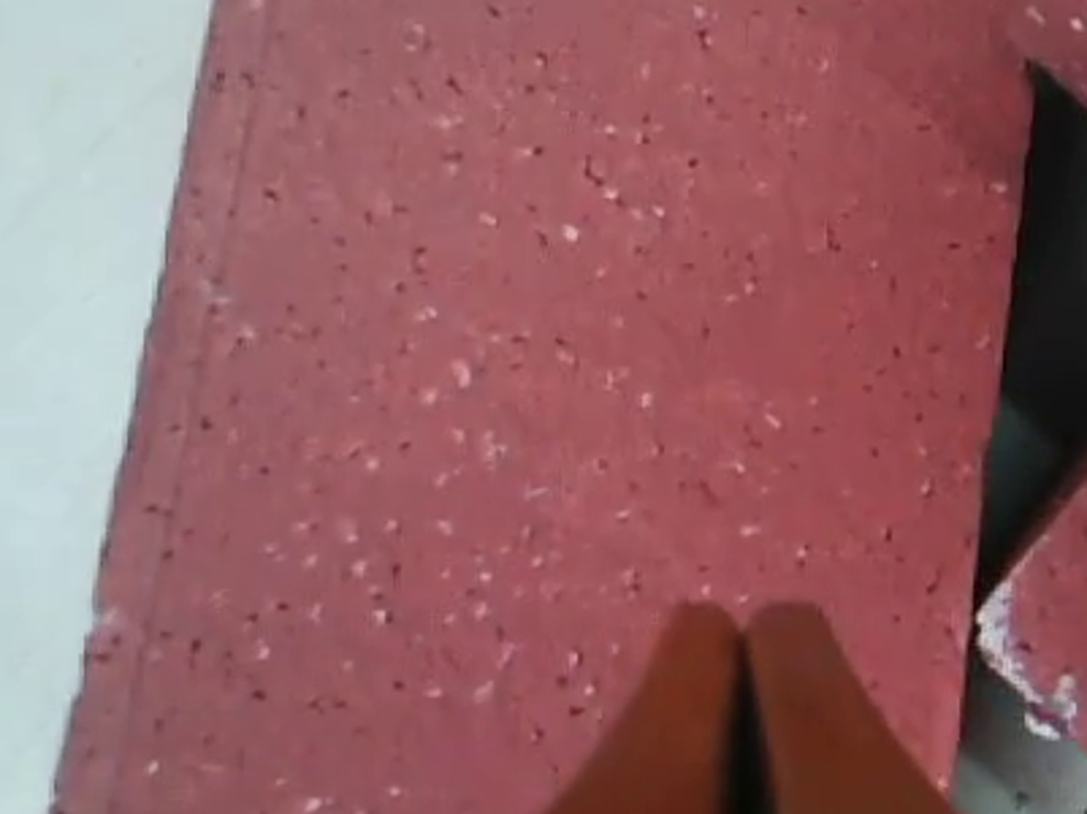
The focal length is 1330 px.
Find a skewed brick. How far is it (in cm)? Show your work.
Location: (570, 307)
Edges: (145, 371), (980, 468)
Apparent span = sqrt((980 - 145)^2 + (468 - 371)^2) = 841 px
Actual span ≈ 11.7 cm
Depth = focal length * actual span / apparent span = 1330 * 11.7 / 841 = 18.5 cm
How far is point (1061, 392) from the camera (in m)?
0.23
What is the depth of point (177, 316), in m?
0.19
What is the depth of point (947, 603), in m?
0.18
